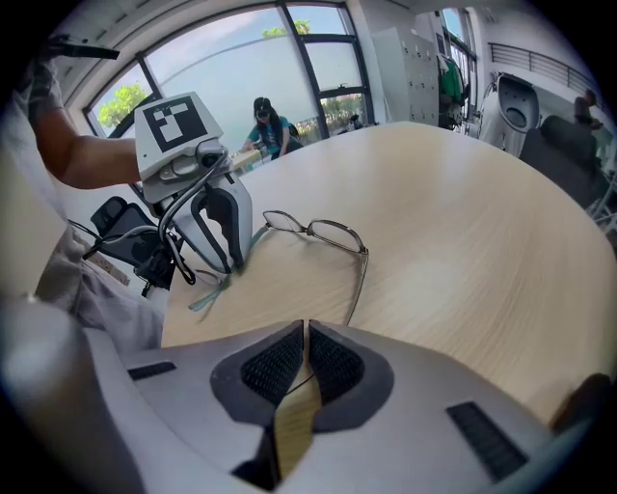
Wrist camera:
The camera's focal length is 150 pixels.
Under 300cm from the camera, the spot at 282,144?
Yes.

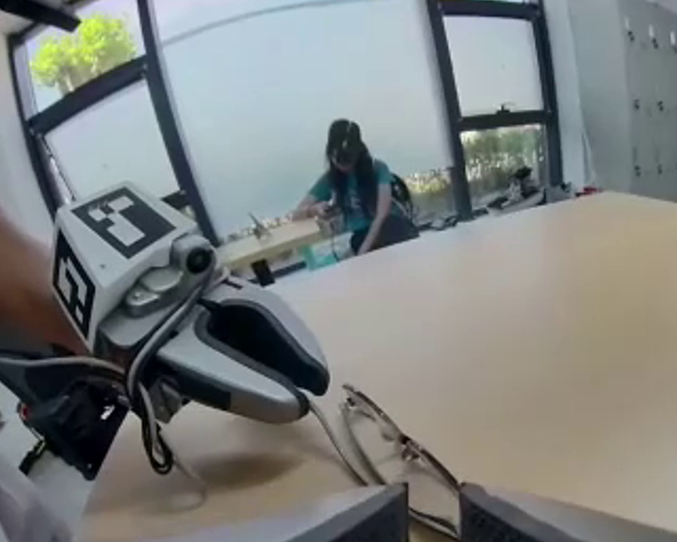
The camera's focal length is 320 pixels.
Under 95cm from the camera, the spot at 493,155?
No.

